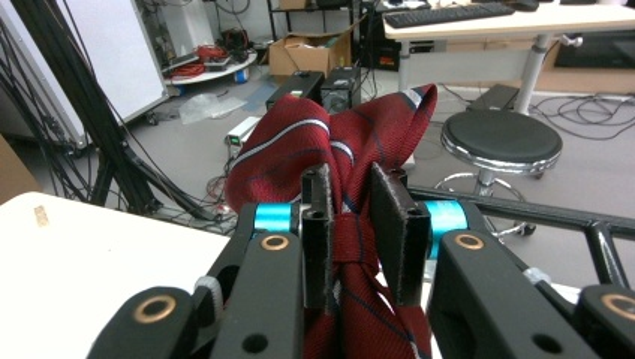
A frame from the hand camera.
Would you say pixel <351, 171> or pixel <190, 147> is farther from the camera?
pixel <190, 147>

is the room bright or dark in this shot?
it's bright, with the floor and tabletop clearly lit.

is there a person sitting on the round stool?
no, it's empty.

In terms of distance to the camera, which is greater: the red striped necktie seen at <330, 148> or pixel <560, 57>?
pixel <560, 57>

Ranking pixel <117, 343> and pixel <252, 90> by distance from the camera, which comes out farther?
pixel <252, 90>

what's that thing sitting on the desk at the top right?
it's a black computer keyboard.

